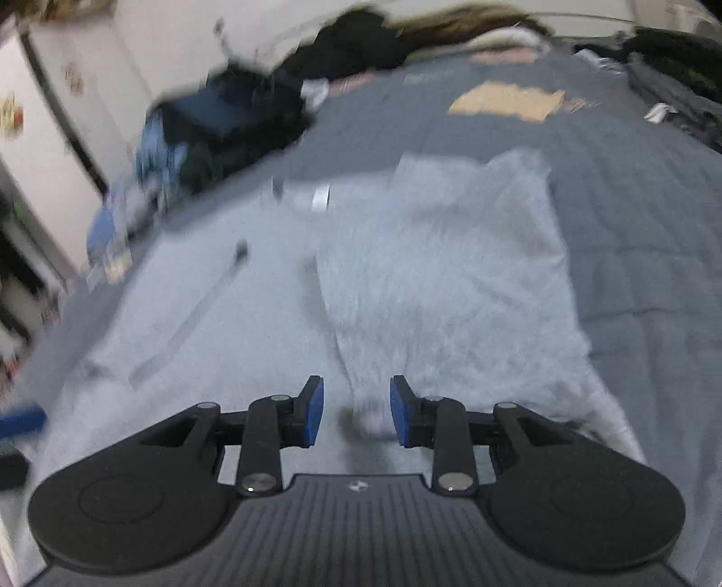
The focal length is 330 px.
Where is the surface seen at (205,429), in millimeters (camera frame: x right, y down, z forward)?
(-39, 32, 77)

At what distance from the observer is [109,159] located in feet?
4.86

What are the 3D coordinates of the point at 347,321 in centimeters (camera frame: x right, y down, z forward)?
(-0.6, 1.1, 22.0)

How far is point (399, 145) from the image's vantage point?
42.6cm

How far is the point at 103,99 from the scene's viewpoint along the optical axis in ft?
4.53

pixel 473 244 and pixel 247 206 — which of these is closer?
pixel 473 244

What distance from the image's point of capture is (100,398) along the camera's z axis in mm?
257

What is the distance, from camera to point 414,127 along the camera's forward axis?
466 millimetres

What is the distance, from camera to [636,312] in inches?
6.06

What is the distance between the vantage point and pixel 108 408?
0.800 feet

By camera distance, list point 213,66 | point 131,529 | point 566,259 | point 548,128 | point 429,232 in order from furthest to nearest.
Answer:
point 213,66 → point 548,128 → point 429,232 → point 566,259 → point 131,529

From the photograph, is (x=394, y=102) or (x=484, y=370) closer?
(x=484, y=370)

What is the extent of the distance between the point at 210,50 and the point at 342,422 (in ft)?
7.10

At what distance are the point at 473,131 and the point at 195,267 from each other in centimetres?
39.2

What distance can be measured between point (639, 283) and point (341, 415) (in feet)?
0.69

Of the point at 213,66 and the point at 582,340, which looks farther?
the point at 213,66

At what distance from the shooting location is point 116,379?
26.7 cm

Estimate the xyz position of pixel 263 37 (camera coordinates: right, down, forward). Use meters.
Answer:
(-0.485, -1.381, 1.281)

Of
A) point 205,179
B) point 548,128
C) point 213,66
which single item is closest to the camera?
point 548,128

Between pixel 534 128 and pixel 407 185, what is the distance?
233mm

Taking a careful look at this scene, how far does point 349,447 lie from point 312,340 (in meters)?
0.08

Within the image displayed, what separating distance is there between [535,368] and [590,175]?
236 mm

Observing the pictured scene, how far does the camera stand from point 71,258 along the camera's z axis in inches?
54.46
